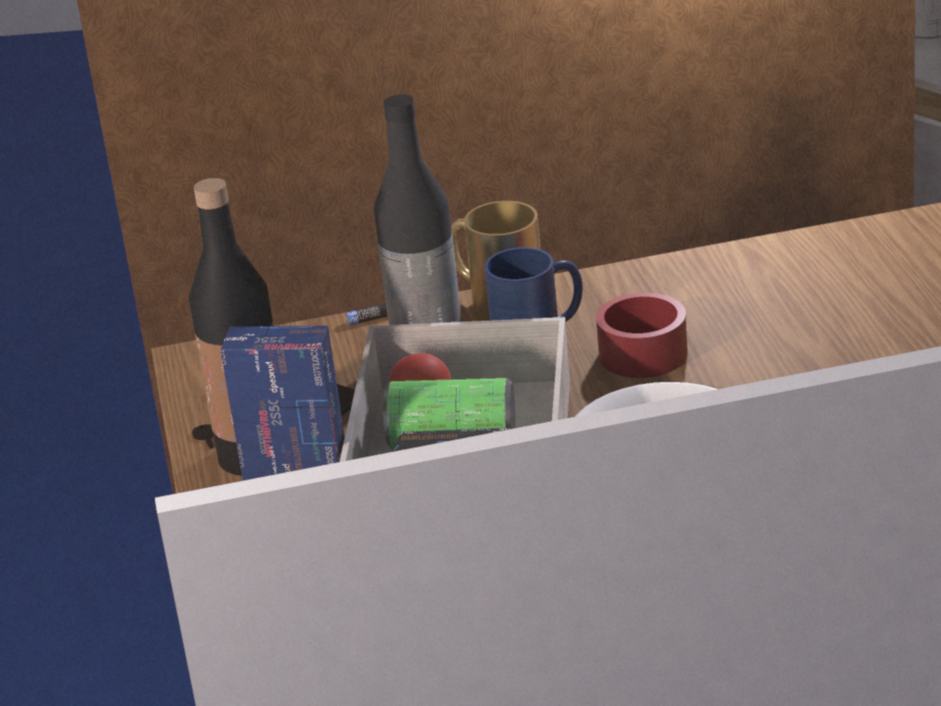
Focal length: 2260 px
In camera coordinates, the spot at (353, 326) has a depth of 8.1 ft.
In this image, the depth of the box seen at (282, 398) is roughly 6.9 ft.
The scene depth at the key seen at (204, 434) is 7.5 ft.
The direct distance between the spot at (535, 329) and the key seen at (204, 434) works out to 1.2 ft.
The battery seen at (366, 314) is at a depth of 8.1 ft.
